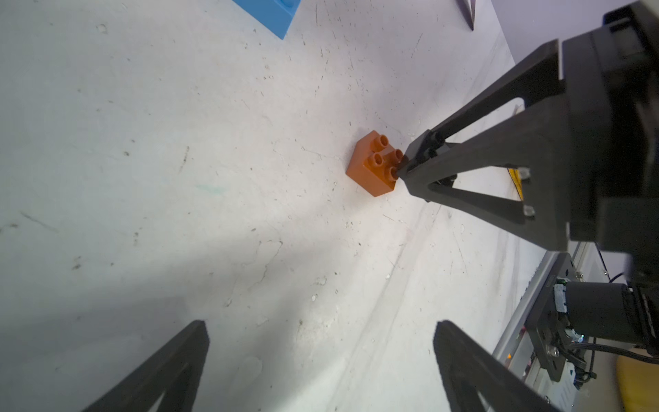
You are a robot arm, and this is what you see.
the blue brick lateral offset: left 0.030 metres
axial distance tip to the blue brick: 0.121 metres
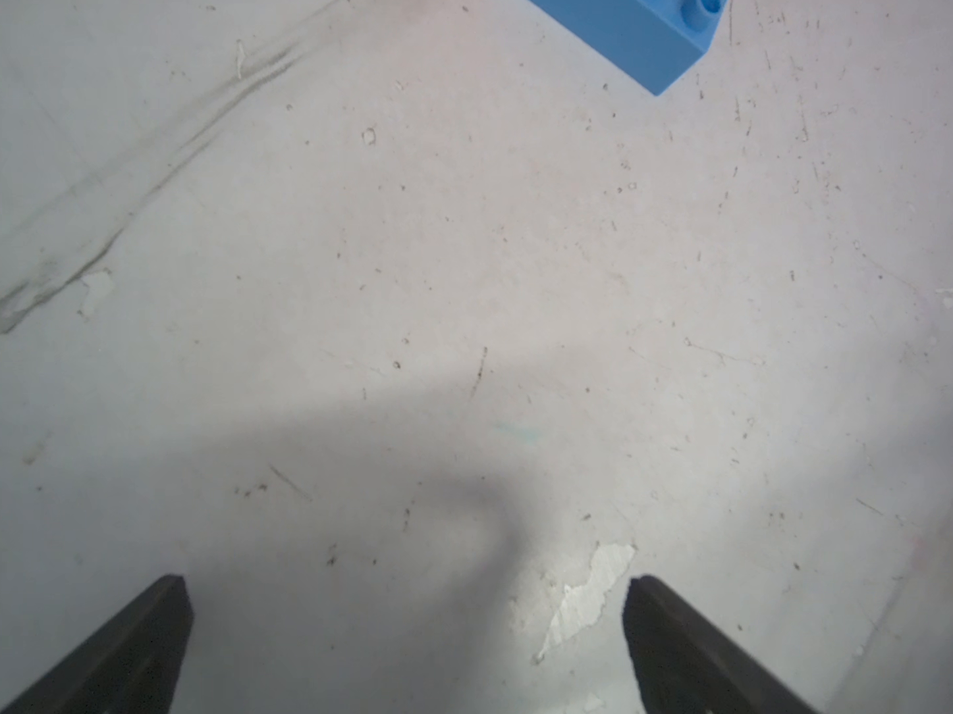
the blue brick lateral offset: right 0.065 metres
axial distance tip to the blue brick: 0.092 metres
